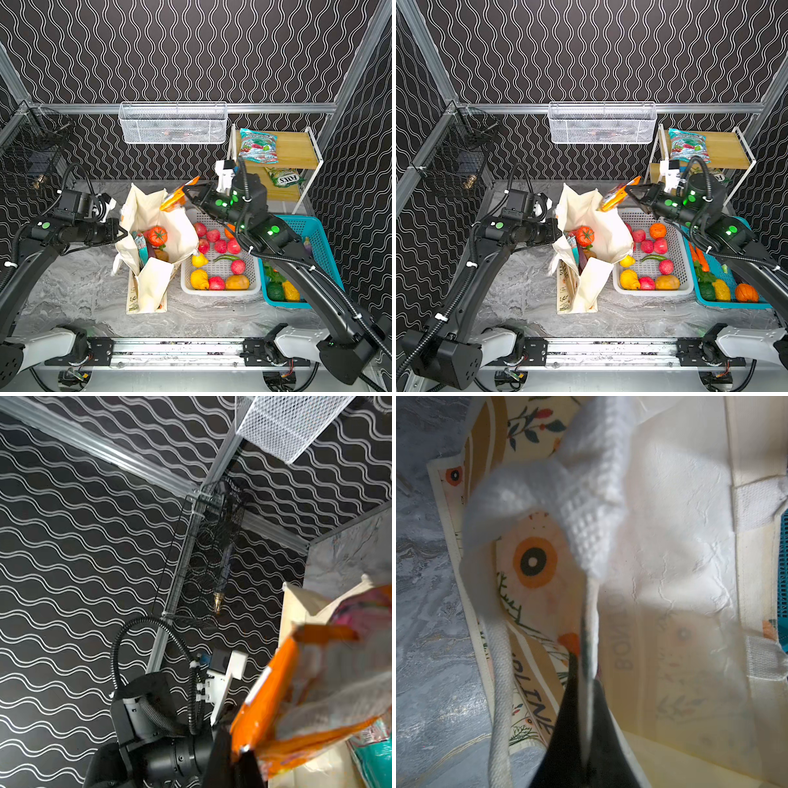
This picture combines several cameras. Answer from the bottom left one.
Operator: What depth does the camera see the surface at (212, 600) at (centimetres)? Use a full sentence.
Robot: The z-distance from the camera to the surface at (212, 600) is 77.0 cm.
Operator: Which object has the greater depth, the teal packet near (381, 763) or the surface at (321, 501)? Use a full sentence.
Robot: Given the teal packet near (381, 763) and the surface at (321, 501), the farther one from the lens is the surface at (321, 501).
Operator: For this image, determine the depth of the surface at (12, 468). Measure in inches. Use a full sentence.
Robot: The z-distance from the camera to the surface at (12, 468) is 27.1 in.
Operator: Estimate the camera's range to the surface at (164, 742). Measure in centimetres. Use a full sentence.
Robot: Looking through the camera, the surface at (164, 742) is about 32.3 cm away.
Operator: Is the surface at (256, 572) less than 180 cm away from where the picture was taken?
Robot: yes
